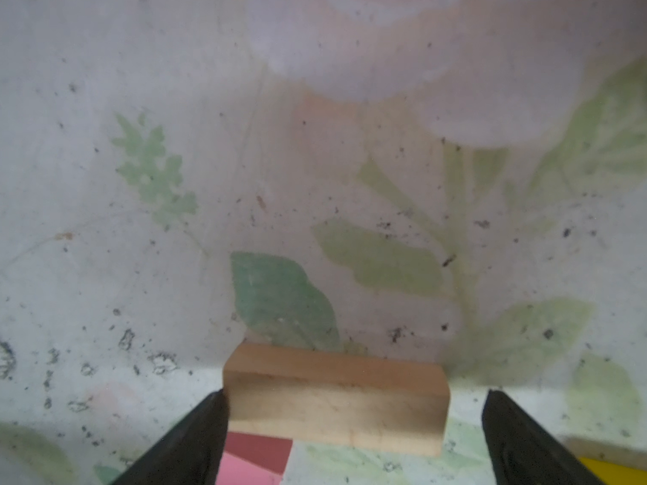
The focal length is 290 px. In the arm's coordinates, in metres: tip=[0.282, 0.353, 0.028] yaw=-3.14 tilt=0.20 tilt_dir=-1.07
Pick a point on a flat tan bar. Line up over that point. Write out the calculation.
Flat tan bar: at (330, 373)
Going straight down, the gripper lands at: (352, 407)
Error right in the image ~ -0.008 m
Error up in the image ~ 0.009 m
Image right, in the arm's axes = (cos(yaw), sin(yaw)) = (cos(-3.14), sin(-3.14)) = (-1.000, -0.002)
Image up, in the arm's axes = (-sin(yaw), cos(yaw)) = (0.002, -1.000)
Move = error right * image right + error up * image up = -0.008 * (-1.000, -0.002) + 0.009 * (0.002, -1.000) = (0.008, -0.009) m
Goal = tip + move = (0.282, 0.353) + (0.008, -0.009) = (0.290, 0.344) m
Length of the move = sqrt(0.008**2 + (-0.009)**2) = 0.012 m
Lined up to begin with (within 0.02 m)? 0.012 < 0.02, so yes
